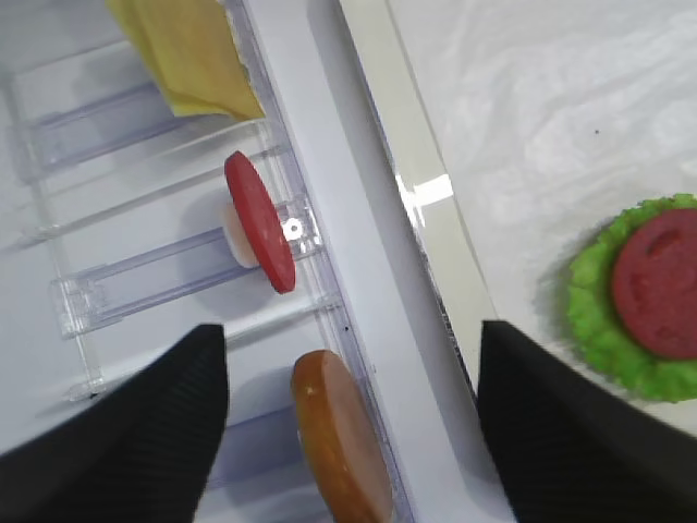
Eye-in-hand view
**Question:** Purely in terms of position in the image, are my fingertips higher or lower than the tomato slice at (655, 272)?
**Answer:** lower

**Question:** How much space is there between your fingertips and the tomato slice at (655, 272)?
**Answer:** around 0.245 m

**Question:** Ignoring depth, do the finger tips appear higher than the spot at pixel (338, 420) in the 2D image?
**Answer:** yes

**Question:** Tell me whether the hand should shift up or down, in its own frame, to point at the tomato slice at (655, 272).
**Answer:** down

